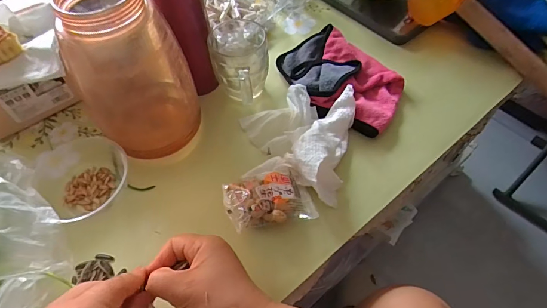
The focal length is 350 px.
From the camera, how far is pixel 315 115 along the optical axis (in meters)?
0.480

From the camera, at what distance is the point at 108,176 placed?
443mm

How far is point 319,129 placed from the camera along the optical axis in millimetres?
441

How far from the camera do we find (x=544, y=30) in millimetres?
515

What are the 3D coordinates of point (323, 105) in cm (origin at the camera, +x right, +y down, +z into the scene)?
(6.9, -6.7, 48.1)

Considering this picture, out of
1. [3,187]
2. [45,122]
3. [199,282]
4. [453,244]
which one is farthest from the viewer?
[453,244]

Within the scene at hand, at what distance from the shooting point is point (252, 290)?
0.950 feet

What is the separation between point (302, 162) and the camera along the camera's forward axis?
404 mm

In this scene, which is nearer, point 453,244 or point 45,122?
point 45,122

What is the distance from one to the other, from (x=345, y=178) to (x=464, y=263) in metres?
0.969

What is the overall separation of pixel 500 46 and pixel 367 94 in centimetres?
22.1

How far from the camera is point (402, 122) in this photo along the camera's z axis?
18.79 inches

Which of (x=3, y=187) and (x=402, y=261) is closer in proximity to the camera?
(x=3, y=187)

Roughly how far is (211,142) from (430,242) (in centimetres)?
110.1

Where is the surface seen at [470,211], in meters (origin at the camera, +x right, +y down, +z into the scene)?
(0.620, 0.182, 1.105)

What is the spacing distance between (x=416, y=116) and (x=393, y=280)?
3.826 feet

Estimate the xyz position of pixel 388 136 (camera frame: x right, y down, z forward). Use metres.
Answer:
(0.152, -0.023, 0.463)

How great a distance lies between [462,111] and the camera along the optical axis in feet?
1.542

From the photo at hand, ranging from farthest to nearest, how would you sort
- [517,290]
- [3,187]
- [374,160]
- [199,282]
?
[517,290]
[374,160]
[3,187]
[199,282]

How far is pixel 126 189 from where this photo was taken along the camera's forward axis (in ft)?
1.398

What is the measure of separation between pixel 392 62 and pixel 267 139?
0.804 feet

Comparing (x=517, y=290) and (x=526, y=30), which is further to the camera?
(x=517, y=290)

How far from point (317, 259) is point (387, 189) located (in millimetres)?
126
